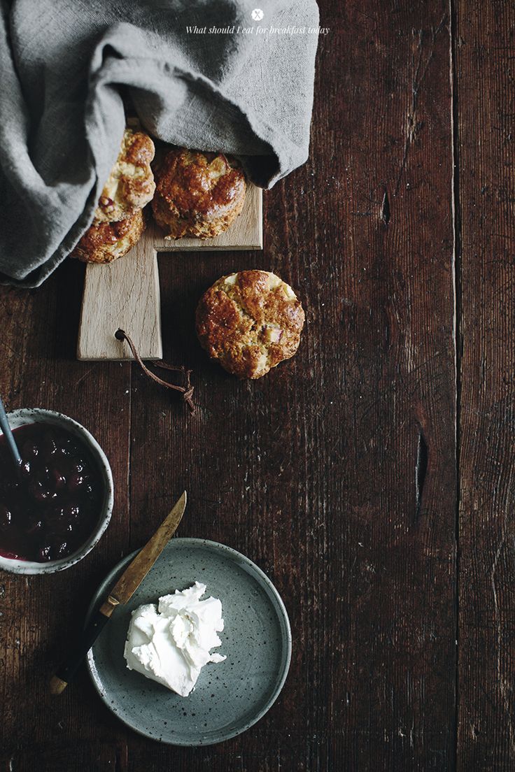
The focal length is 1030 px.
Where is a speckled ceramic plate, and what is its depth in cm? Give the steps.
Pixel: (217, 682)
Opposite edges: (147, 736), (251, 562)
Size in the image = √((251 − 147)² + (736 − 562)²) = 203 px
True size ≈ 14.9 cm
Depth = focal length × true size / size in the image = 1030 × 14.9 / 203 = 75.6 cm
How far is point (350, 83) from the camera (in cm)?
78.2
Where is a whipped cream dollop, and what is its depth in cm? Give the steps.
Pixel: (174, 638)
Opposite edges: (145, 674), (208, 598)
Size in the image = √((208 − 145)² + (674 − 598)²) = 99 px
True size ≈ 7.0 cm
Depth = focal length × true size / size in the image = 1030 × 7.0 / 99 = 72.8 cm
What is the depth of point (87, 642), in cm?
73.6
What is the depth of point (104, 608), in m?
0.739
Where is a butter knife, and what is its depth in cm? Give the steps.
Pixel: (120, 594)
Opposite edges: (52, 693), (185, 491)
Size in the image = √((185 − 52)² + (693 − 491)²) = 242 px
True size ≈ 17.4 cm
Depth = focal length × true size / size in the image = 1030 × 17.4 / 242 = 74.1 cm
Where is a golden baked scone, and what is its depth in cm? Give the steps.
Pixel: (249, 322)
Opposite edges: (199, 338), (301, 306)
Size in the image = √((301 − 199)² + (338 − 306)²) = 107 px
True size ≈ 7.8 cm
Depth = focal length × true size / size in the image = 1030 × 7.8 / 107 = 75.1 cm
